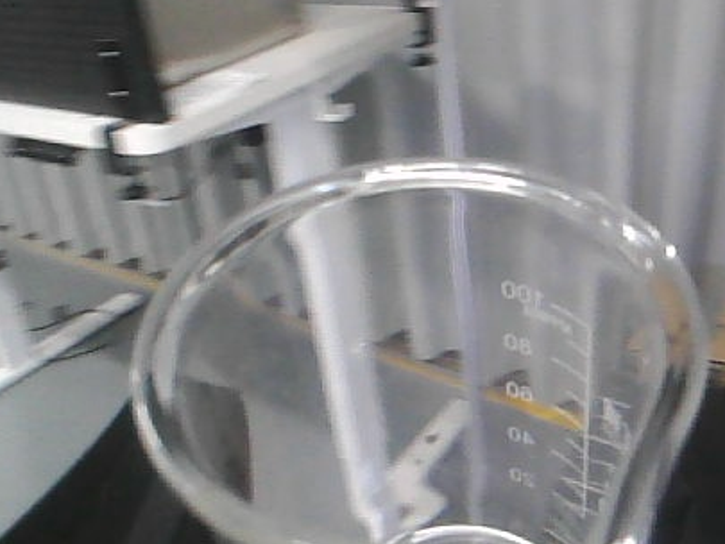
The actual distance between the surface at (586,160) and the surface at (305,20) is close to 21.9 in.
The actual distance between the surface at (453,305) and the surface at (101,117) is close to 39.2 in.
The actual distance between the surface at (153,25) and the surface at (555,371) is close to 39.3 in.
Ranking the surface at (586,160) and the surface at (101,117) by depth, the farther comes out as the surface at (586,160).
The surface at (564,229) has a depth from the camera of 4.8 in.
